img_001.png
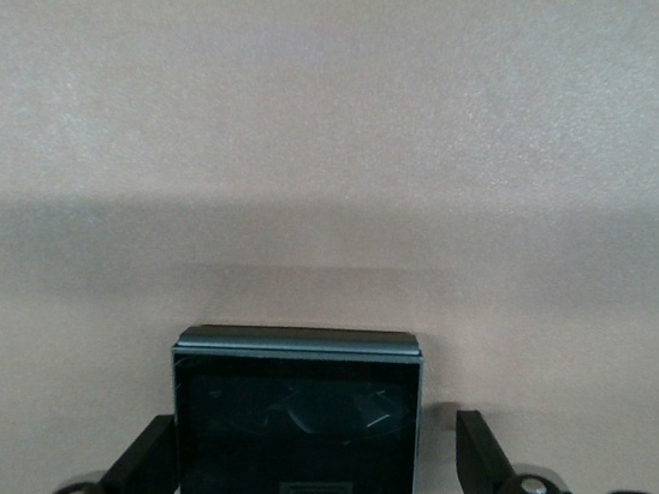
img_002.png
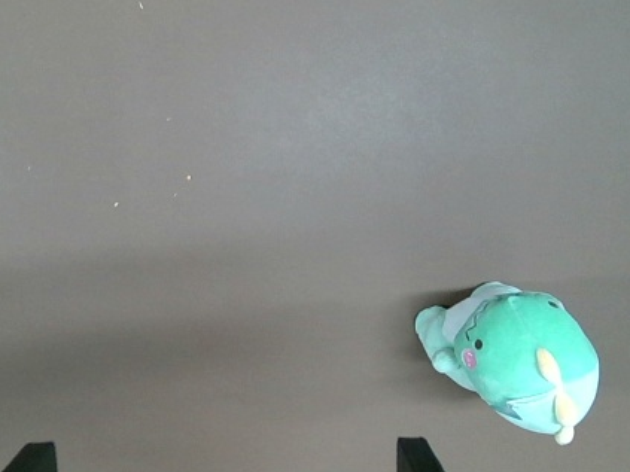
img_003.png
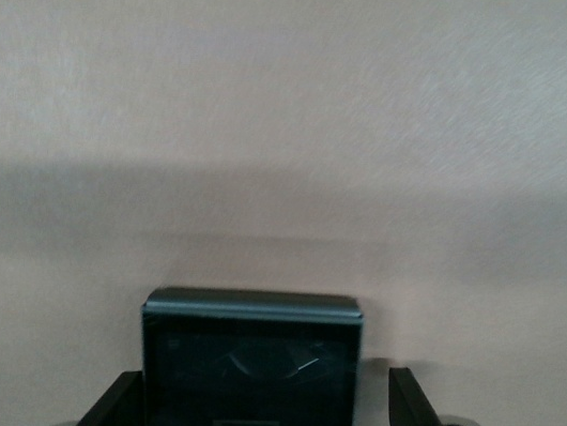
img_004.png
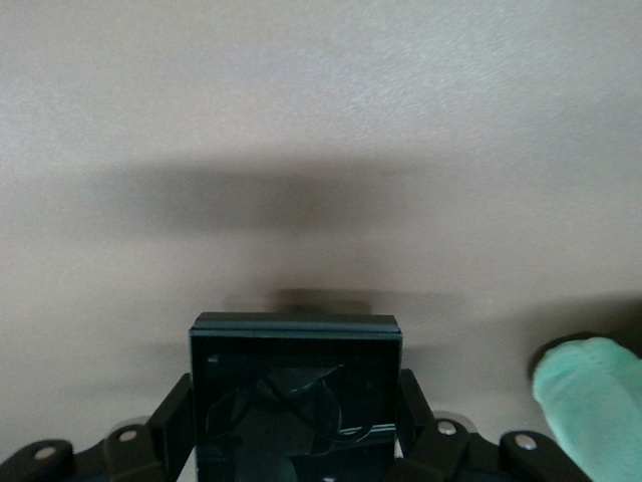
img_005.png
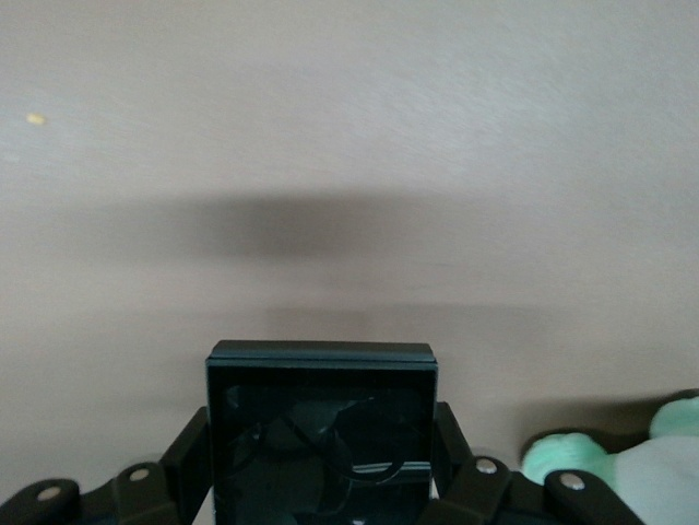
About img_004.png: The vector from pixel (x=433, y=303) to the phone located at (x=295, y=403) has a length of seven centimetres.
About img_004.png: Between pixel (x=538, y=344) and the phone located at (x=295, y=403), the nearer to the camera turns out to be the phone located at (x=295, y=403).
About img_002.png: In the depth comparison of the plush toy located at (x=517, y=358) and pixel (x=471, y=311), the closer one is the plush toy located at (x=517, y=358).
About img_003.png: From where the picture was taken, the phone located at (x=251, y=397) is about thirteen centimetres away.
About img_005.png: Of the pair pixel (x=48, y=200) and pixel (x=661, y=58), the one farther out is pixel (x=48, y=200).
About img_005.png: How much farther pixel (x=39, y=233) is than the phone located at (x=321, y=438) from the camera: seven centimetres.
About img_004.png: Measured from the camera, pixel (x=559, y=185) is fourteen centimetres away.
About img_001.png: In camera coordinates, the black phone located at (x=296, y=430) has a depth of thirteen centimetres.
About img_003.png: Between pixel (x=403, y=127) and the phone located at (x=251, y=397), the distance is ten centimetres.
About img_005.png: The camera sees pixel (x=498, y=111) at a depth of eighteen centimetres.
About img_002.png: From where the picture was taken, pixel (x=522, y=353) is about forty-five centimetres away.
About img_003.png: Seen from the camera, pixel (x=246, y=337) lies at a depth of thirteen centimetres.
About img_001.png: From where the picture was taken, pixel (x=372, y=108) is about thirteen centimetres away.
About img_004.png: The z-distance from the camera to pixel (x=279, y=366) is thirteen centimetres.
